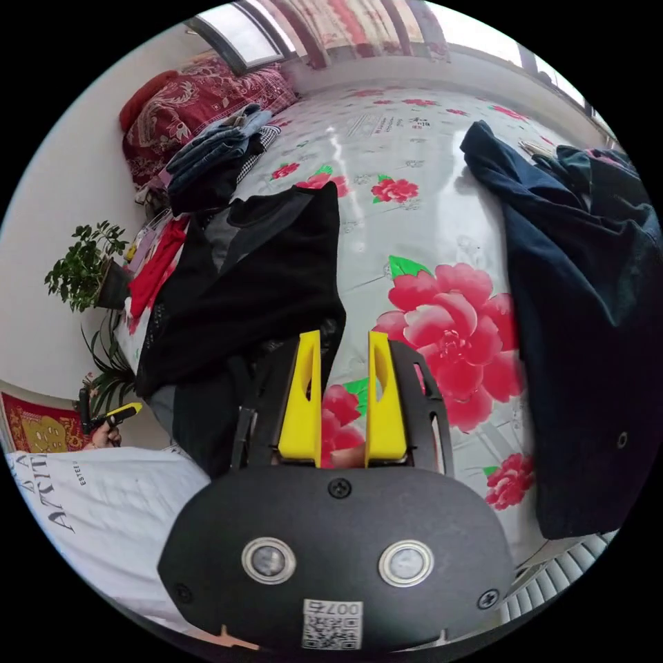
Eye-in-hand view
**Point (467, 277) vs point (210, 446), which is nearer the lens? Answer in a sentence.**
Of point (467, 277) and point (210, 446), nearest the camera position is point (467, 277).

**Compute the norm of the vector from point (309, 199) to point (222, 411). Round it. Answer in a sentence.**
From point (309, 199) to point (222, 411) it is 0.43 m.

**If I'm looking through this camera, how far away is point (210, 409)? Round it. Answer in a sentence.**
The z-distance from the camera to point (210, 409) is 0.28 m.

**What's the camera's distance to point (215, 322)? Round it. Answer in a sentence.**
Point (215, 322) lies at roughly 0.30 m from the camera.

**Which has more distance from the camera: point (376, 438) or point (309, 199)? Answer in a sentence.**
Comparing how far point (309, 199) and point (376, 438) are from the camera, the farther is point (309, 199).

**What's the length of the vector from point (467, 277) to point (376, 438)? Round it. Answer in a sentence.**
The 3D distance between point (467, 277) and point (376, 438) comes to 0.26 m.

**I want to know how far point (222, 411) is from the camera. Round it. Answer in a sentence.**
Point (222, 411) appears at a camera distance of 0.27 m.

